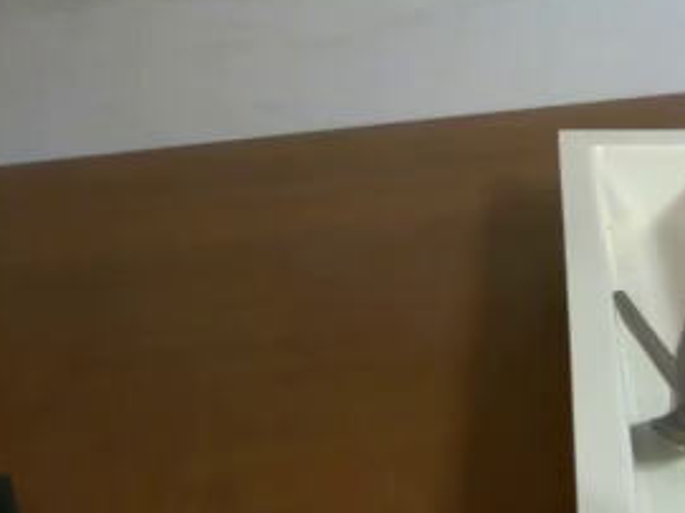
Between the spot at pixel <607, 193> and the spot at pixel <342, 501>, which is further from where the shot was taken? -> The spot at pixel <607, 193> is more distant.
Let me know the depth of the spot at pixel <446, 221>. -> About 49.0 cm from the camera.
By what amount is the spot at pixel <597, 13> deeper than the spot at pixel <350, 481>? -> Approximately 25.4 cm.
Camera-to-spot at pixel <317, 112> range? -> Roughly 61.7 cm.
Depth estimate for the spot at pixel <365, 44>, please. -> Looks like 59.3 cm.
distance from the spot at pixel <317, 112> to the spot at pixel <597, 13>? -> Close to 22.0 cm.
